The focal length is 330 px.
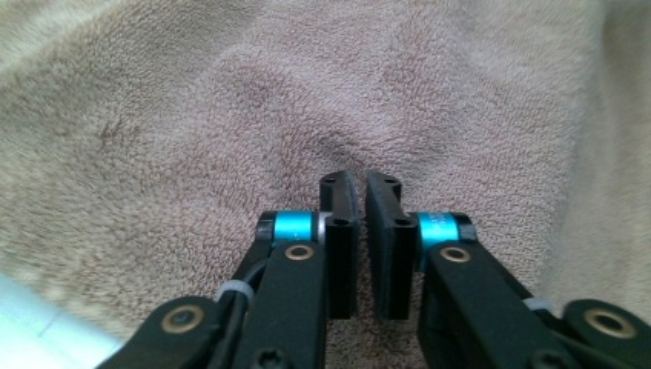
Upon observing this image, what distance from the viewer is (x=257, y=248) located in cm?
8.0

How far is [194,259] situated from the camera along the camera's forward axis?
0.109 m

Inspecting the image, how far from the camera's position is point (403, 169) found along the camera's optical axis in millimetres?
139

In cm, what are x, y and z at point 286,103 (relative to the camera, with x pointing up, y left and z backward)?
(3.6, 1.8, -14.9)

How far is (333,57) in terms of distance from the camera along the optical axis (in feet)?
0.572

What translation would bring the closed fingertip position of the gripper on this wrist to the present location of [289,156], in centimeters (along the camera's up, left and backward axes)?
(1.9, 2.4, -2.2)

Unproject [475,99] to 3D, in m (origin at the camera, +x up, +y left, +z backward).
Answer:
(0.044, -0.076, -0.169)

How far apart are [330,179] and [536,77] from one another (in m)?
0.146

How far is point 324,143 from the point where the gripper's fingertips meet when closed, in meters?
0.037

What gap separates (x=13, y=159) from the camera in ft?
0.473

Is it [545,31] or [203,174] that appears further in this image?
[545,31]

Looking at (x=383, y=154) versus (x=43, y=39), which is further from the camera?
(x=43, y=39)

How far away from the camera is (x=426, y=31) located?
0.179 m

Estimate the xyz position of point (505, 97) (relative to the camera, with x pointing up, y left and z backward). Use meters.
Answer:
(0.045, -0.093, -0.172)

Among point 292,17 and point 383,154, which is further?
point 292,17

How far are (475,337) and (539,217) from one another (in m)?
0.098

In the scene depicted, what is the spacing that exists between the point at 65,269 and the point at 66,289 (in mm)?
10

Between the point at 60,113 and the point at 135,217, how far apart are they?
69 mm

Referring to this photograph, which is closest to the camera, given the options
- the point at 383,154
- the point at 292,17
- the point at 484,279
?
the point at 484,279

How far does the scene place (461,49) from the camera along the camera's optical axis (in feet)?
0.594

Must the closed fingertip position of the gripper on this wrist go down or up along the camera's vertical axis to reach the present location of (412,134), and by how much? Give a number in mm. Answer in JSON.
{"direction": "up", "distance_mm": 30}

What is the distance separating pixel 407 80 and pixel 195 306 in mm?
145

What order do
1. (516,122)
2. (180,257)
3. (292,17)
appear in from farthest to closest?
(292,17), (516,122), (180,257)

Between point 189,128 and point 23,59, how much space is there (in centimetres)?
10.4

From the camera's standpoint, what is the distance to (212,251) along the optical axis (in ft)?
0.357

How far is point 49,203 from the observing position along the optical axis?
5.32 inches

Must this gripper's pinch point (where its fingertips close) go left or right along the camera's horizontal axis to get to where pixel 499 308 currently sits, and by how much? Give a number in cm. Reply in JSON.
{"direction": "right", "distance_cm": 2.0}
